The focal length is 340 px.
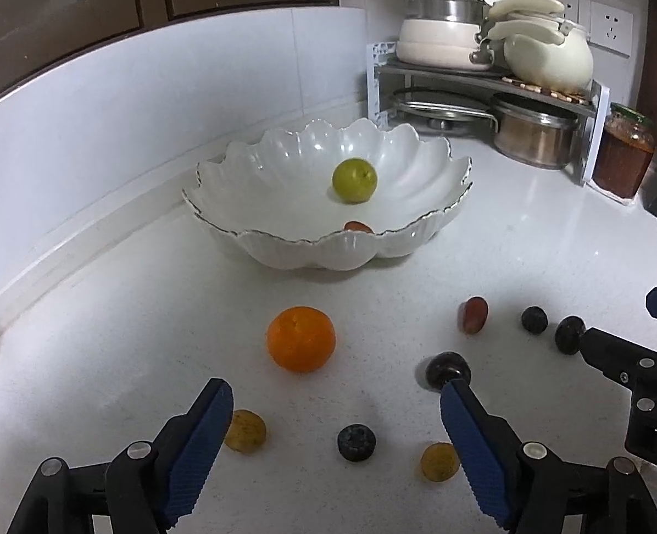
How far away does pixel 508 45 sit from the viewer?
40.5 cm

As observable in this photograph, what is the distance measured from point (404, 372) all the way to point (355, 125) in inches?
13.24

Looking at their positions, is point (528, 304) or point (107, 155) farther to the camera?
point (107, 155)

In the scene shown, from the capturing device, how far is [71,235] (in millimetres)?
331

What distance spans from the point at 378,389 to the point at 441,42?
1.682ft

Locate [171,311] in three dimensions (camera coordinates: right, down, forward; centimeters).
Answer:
(-14.1, 3.7, 27.6)

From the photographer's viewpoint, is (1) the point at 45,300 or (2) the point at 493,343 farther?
(1) the point at 45,300

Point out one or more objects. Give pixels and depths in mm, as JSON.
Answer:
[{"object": "white scalloped bowl", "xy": [412, 179], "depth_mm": 380}, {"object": "red date", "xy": [473, 314], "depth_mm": 229}, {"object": "green fruit", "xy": [354, 181], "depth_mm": 359}]

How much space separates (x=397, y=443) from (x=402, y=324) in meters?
0.09

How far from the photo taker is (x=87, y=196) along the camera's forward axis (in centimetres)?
33.9

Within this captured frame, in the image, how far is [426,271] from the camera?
0.943ft

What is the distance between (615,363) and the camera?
0.10 metres

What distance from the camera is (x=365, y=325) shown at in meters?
0.25

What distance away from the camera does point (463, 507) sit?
0.453 feet

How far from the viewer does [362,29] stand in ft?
1.76

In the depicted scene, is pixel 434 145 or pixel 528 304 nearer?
pixel 528 304

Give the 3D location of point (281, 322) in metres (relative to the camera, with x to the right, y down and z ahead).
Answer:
(-0.030, 0.035, 0.212)

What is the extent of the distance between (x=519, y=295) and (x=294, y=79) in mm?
465
